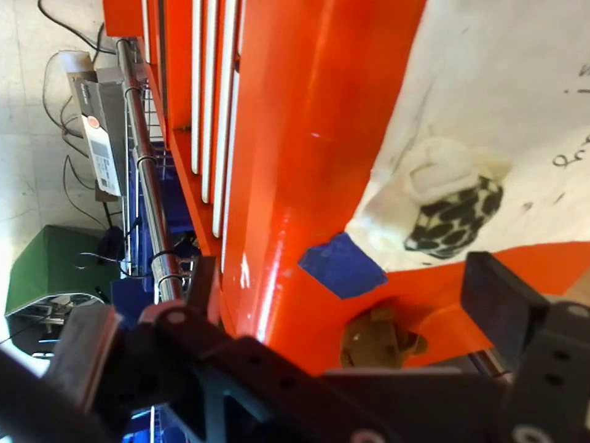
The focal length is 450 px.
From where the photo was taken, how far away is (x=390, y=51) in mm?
150

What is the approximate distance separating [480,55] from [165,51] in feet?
1.35

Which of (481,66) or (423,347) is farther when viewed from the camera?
(423,347)

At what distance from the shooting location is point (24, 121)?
1162 millimetres

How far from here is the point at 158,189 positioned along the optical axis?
0.63m

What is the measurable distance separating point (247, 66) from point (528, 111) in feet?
0.42

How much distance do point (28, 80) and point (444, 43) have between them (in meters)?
1.23

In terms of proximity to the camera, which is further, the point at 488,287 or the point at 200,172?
the point at 200,172

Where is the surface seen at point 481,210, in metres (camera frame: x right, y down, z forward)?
(0.089, -0.005, 0.224)

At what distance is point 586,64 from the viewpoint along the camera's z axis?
0.18 m

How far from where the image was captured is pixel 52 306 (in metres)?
1.38

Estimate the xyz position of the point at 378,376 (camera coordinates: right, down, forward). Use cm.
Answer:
(1.7, 3.2, 9.5)

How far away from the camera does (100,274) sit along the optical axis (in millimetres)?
1352

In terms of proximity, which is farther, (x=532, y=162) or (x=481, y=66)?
(x=532, y=162)

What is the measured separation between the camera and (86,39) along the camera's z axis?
1086 millimetres

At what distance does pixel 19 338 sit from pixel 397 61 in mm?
1576

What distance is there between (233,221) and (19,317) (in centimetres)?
134.9

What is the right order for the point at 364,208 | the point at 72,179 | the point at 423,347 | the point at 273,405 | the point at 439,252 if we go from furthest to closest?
the point at 72,179, the point at 423,347, the point at 439,252, the point at 364,208, the point at 273,405

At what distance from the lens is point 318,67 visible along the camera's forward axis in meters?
0.15

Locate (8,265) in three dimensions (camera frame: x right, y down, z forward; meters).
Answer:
(-0.962, 0.148, 1.451)

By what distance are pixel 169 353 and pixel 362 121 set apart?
10.6cm

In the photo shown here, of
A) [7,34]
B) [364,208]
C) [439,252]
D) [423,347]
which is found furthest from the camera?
[7,34]

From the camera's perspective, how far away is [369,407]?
0.07 meters
